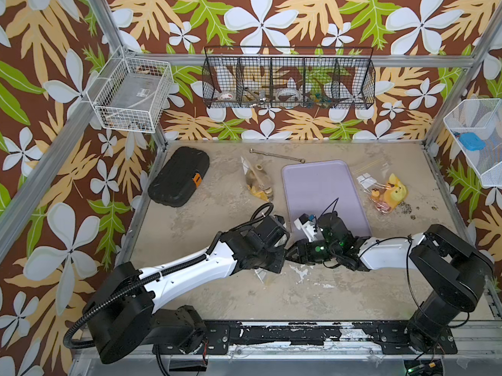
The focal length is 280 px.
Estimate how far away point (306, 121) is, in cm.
119.0
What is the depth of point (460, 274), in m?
0.47
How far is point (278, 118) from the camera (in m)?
1.18
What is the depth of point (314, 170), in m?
1.12
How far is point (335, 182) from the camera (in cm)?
109.3
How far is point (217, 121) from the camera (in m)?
1.20
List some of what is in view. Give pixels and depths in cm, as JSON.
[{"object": "white wire basket", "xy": [131, 94], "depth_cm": 87.1}, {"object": "metal rod tool", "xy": [252, 150], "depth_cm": 120.0}, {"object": "black wire basket", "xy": [273, 77], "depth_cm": 99.0}, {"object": "black hard case", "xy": [183, 172], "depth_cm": 104.8}, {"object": "ziploc bag with brown items", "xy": [258, 180], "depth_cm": 91.9}, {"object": "black base mounting rail", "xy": [205, 335], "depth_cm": 76.5}]
